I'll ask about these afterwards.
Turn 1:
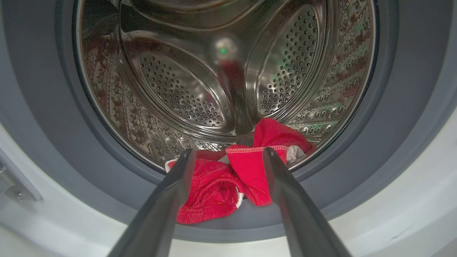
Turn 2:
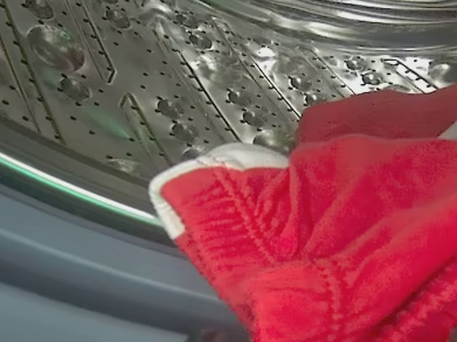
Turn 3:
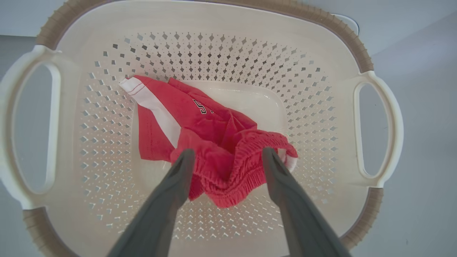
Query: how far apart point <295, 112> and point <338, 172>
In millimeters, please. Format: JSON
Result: {"answer_mm": 86}
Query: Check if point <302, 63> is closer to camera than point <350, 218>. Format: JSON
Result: {"answer": false}
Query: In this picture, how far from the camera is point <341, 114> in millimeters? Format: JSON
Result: {"answer_mm": 167}
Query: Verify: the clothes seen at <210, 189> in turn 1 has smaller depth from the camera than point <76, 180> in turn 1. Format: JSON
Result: {"answer": false}
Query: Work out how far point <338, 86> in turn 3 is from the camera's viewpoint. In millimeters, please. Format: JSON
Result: {"answer_mm": 169}
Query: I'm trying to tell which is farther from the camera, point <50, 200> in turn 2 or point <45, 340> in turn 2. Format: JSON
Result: {"answer": "point <50, 200> in turn 2"}
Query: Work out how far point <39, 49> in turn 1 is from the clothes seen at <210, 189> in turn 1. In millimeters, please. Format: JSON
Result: {"answer_mm": 216}
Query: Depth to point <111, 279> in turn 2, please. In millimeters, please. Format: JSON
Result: {"answer_mm": 171}
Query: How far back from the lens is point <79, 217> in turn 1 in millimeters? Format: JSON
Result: {"answer_mm": 181}
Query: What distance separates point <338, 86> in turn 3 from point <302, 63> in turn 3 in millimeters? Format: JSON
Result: {"answer_mm": 45}
